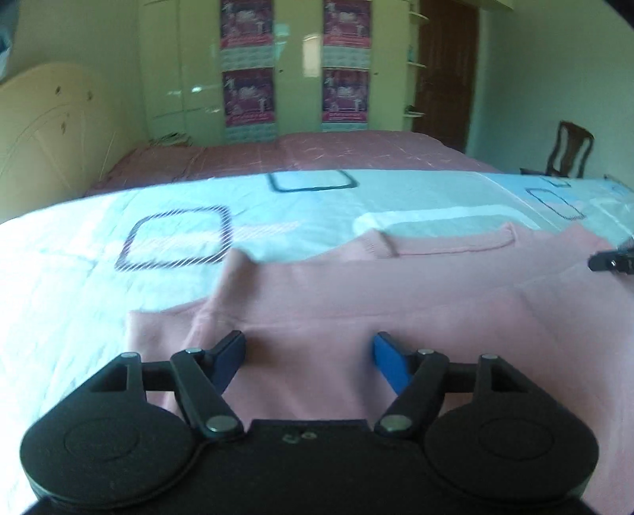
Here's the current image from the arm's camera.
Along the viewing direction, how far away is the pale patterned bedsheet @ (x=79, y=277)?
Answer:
0.197 meters
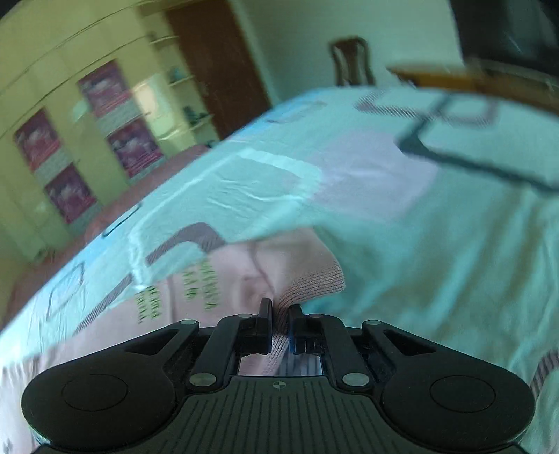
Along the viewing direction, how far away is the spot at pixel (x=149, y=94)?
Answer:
1.850 meters
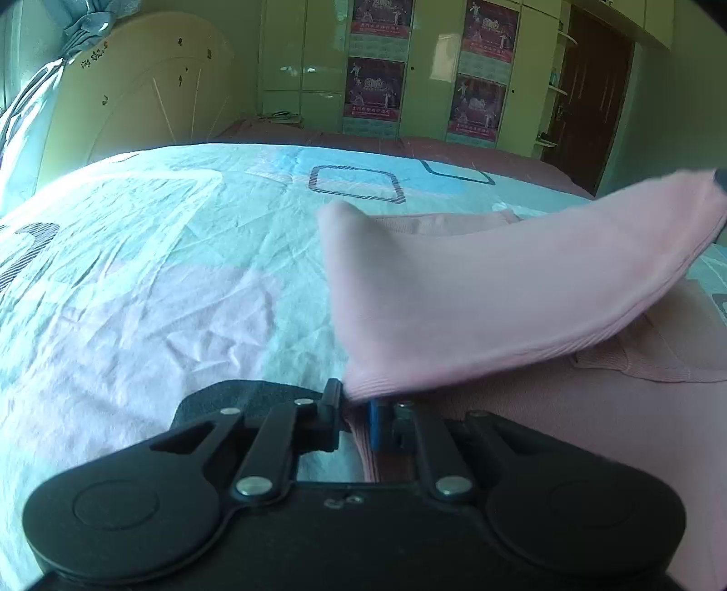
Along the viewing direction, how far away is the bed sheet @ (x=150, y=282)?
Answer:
0.201 meters
